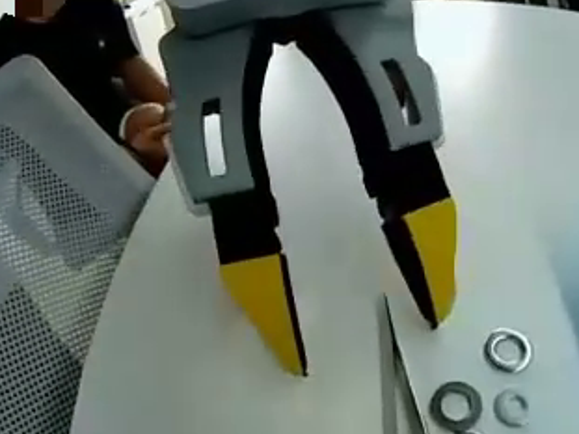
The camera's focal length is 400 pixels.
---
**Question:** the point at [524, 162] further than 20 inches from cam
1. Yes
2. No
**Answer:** 2.

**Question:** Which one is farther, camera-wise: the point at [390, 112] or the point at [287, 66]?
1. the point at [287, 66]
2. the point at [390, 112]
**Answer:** 1.

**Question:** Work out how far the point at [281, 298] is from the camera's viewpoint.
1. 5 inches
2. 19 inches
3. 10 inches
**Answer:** 1.

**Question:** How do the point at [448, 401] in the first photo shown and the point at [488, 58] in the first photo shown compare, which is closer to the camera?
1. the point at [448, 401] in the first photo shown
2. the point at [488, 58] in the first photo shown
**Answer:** 1.

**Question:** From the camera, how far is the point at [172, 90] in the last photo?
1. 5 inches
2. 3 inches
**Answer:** 1.

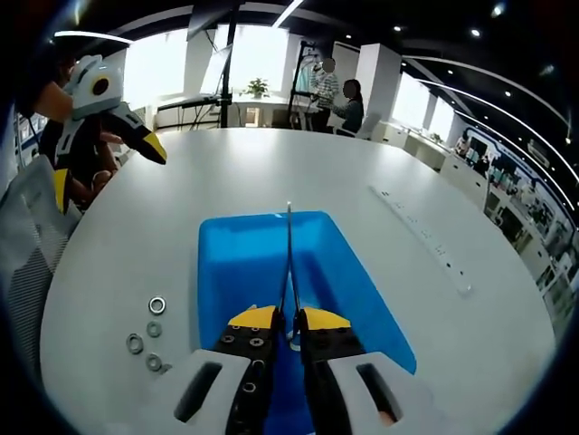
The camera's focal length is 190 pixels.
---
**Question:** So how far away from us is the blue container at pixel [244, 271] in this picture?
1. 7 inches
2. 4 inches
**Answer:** 1.

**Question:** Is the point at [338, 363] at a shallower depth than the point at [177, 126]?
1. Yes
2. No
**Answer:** 1.

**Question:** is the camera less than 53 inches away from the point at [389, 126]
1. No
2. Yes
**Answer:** 1.

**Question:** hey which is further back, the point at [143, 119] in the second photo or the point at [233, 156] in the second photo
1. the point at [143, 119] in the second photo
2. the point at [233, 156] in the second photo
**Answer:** 1.

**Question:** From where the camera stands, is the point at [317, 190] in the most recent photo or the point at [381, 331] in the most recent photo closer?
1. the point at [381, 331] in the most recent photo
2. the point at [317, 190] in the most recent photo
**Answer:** 1.

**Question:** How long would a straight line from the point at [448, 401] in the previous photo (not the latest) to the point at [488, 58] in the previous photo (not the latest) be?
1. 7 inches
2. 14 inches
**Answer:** 2.

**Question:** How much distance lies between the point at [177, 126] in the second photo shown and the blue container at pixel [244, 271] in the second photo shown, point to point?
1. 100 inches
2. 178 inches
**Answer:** 2.

